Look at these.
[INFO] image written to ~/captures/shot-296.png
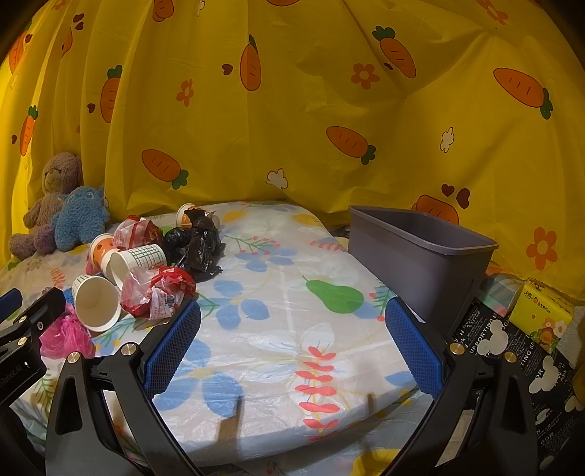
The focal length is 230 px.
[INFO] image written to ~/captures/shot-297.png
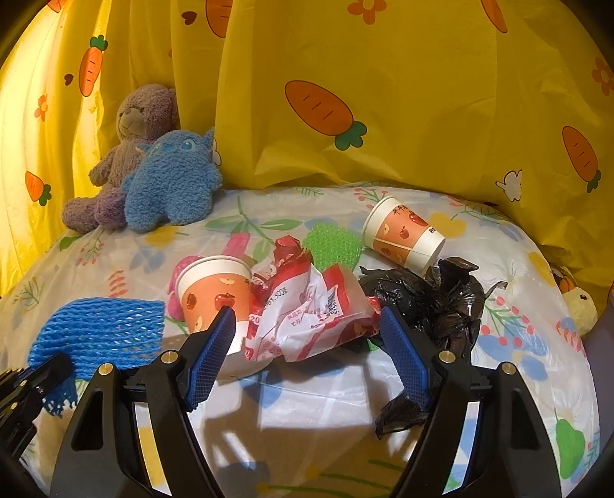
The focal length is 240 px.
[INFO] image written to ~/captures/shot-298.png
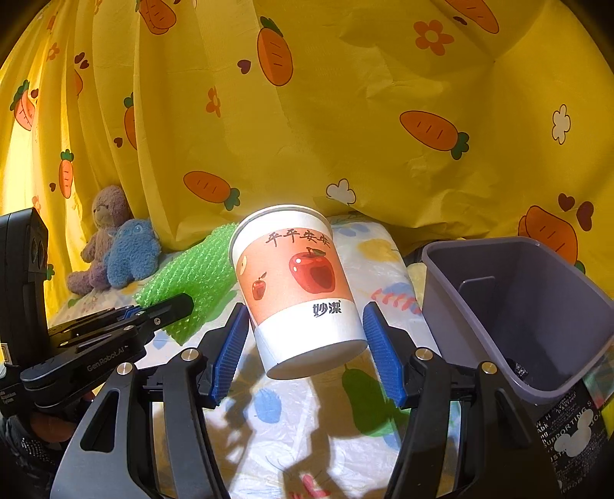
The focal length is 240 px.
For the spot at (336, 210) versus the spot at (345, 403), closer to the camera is the spot at (345, 403).
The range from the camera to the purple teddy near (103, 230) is 578 mm.
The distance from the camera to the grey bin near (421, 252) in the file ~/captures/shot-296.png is 237 mm.
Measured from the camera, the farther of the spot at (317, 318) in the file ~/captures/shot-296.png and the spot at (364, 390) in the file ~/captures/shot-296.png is the spot at (317, 318) in the file ~/captures/shot-296.png.
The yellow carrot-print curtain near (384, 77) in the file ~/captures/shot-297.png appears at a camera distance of 279 mm.
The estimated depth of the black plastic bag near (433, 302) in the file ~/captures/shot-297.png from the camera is 150 mm.
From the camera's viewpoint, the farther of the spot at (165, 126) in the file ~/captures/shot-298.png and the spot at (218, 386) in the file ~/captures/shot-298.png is the spot at (165, 126) in the file ~/captures/shot-298.png.
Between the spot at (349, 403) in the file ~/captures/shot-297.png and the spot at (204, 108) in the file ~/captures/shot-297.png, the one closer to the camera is the spot at (349, 403) in the file ~/captures/shot-297.png.
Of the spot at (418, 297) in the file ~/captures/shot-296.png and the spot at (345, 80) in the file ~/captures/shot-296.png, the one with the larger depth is the spot at (345, 80) in the file ~/captures/shot-296.png.
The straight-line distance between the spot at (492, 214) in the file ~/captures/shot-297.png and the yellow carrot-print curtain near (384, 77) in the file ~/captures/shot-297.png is 292 mm.
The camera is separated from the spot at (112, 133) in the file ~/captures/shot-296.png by 395 mm.
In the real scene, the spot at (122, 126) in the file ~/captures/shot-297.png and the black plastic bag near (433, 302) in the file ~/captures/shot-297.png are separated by 636 mm, point to point.
